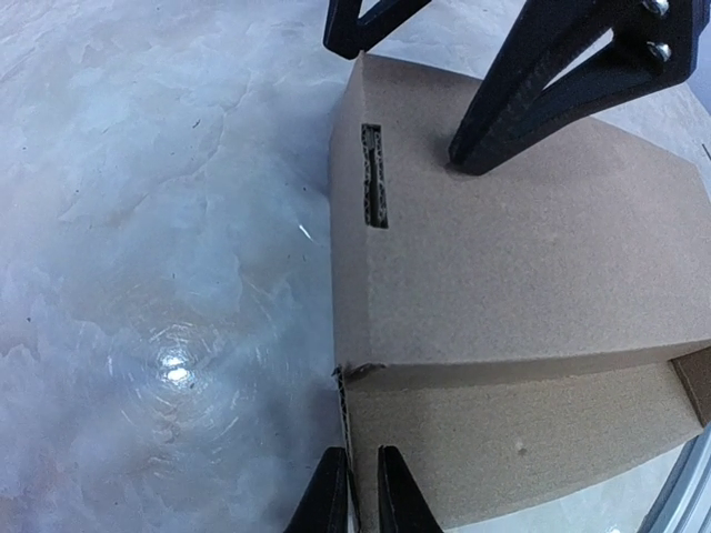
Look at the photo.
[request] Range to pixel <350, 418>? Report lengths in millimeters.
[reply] Pixel <350, 418> is at a depth of 120 mm.
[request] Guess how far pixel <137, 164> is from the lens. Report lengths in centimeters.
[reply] The range from the camera to pixel <137, 164> is 13.3 cm.
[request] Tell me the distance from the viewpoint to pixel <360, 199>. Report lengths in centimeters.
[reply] Measured from the camera, pixel <360, 199> is 9.4 cm away.
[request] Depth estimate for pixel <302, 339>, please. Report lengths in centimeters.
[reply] Relative to the camera, pixel <302, 339> sits at a depth of 12.7 cm.
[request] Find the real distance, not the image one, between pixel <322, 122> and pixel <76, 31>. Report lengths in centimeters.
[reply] The vector from pixel <322, 122> to pixel <76, 31> has a length of 15.6 cm.
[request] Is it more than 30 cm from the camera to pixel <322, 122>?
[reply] No.
